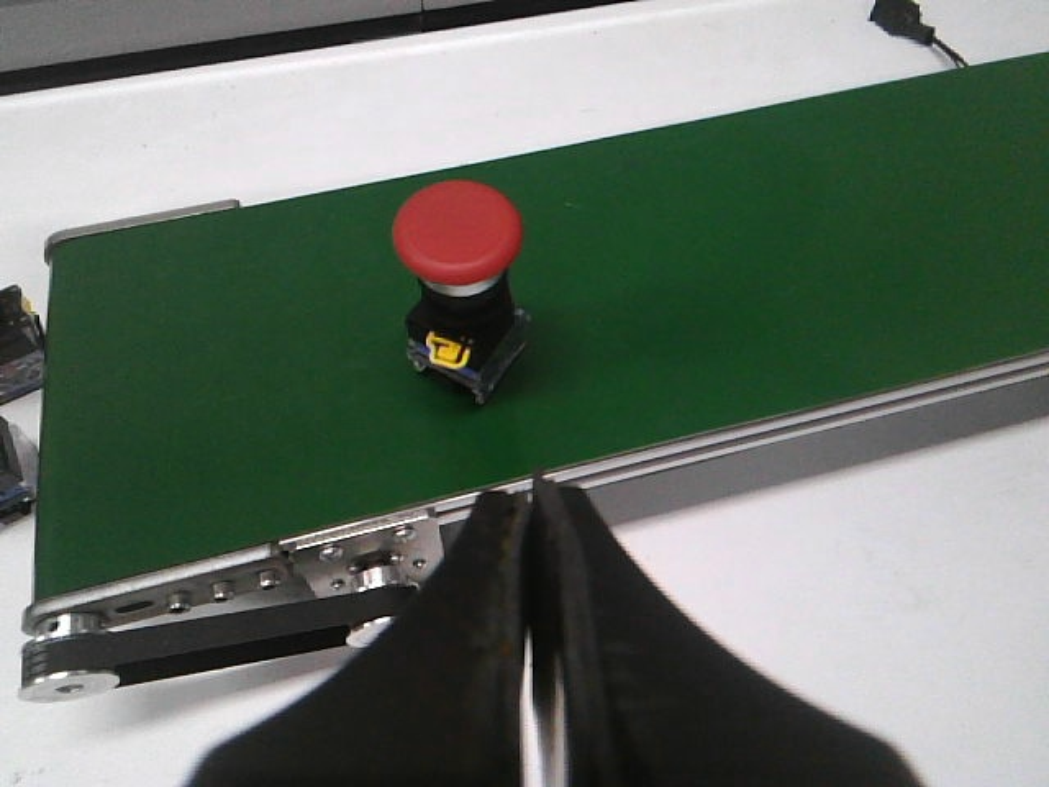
Width-wise, the red button comes in at 36 millimeters.
